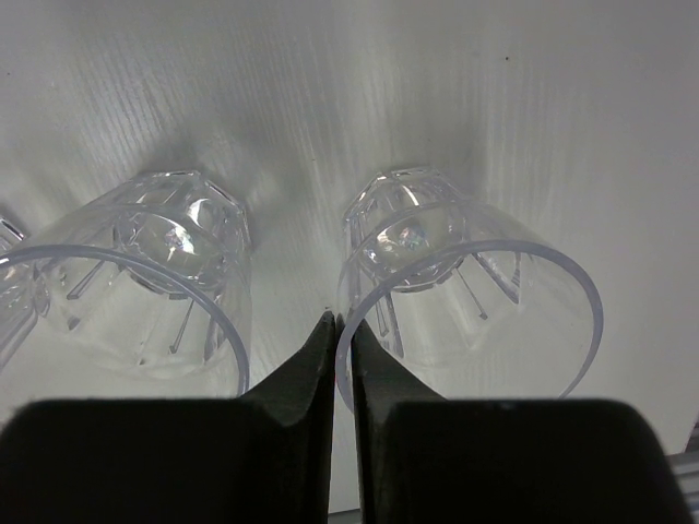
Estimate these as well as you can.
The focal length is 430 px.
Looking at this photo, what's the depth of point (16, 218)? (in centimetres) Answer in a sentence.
From the lens, point (16, 218) is about 19 cm away.
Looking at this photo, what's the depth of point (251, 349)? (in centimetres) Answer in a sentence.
From the lens, point (251, 349) is about 24 cm away.
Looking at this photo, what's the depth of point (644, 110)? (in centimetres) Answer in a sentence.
From the lens, point (644, 110) is about 19 cm away.
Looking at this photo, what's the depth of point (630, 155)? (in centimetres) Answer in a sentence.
From the lens, point (630, 155) is about 20 cm away.
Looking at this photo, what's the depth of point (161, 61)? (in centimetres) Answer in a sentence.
From the lens, point (161, 61) is about 16 cm away.
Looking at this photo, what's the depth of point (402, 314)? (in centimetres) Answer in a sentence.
From the lens, point (402, 314) is about 23 cm away.
